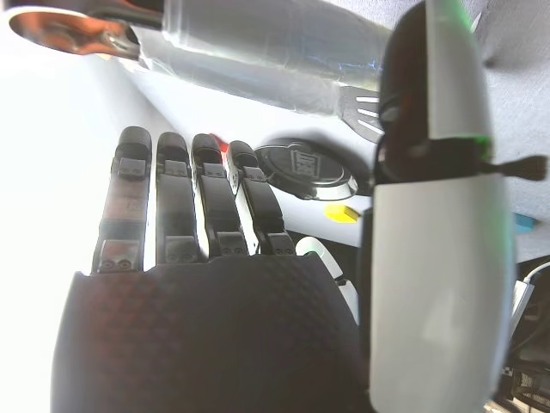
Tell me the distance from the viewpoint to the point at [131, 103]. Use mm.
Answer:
Around 366 mm
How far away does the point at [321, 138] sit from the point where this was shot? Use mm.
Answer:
Around 308 mm
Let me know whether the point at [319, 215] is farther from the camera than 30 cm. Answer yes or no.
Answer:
Yes
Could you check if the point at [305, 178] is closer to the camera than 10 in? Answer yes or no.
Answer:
No
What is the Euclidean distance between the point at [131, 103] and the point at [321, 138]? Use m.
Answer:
Around 0.265 m
